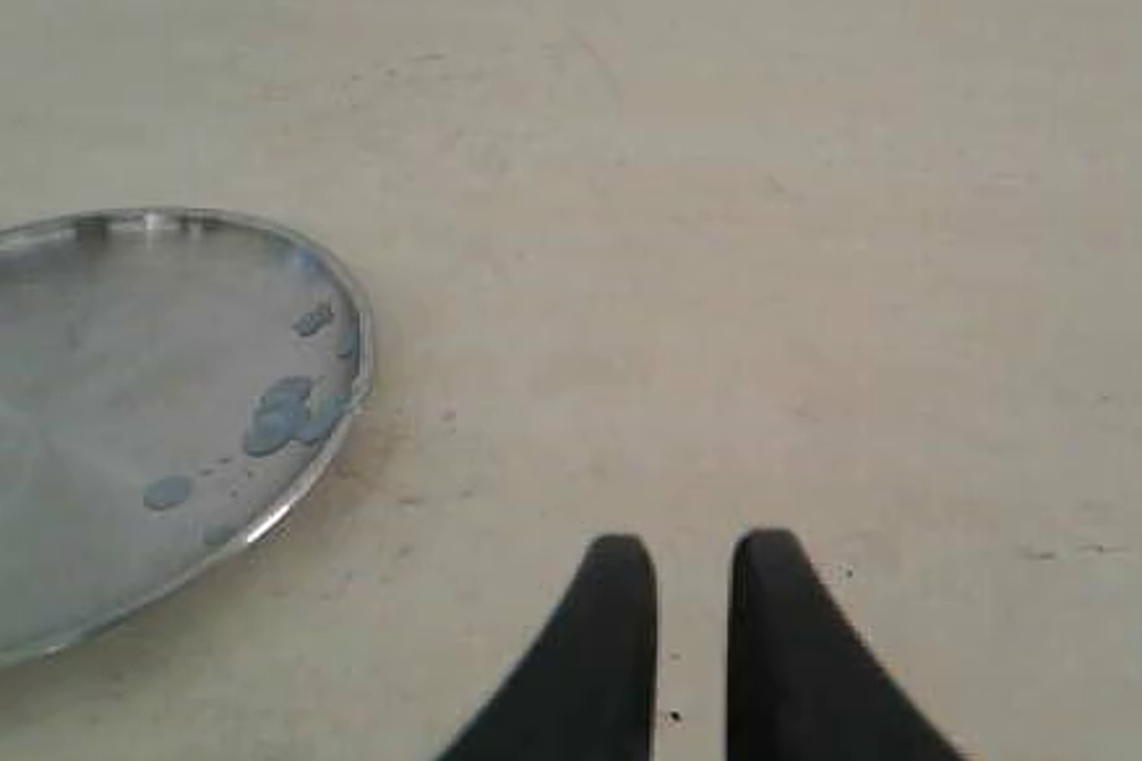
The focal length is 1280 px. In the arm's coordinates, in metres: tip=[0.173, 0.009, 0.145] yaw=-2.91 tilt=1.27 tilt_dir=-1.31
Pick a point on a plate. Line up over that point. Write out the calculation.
Plate: pixel (95, 426)
Spot straight below the gripper: below the picture
Error right in the picture ≈ -0.193 m
Error up in the picture ≈ 0.208 m
Picture right, in the arm's axes = (cos(yaw), sin(yaw)) = (cos(-2.91), sin(-2.91)) = (-0.973, -0.230)
Picture up, in the arm's axes = (-sin(yaw), cos(yaw)) = (0.230, -0.973)
Move = error right × picture right + error up × picture up = -0.193 × (-0.973, -0.230) + 0.208 × (0.230, -0.973) = (0.236, -0.158) m
New position = tip + move = (0.173, 0.009) + (0.236, -0.158) = (0.409, -0.149) m
Length of the move = √(0.236² + (-0.158)²) = 0.284 m
Lined up before the move (within 0.02 m)? 0.284 ≥ 0.02, so no
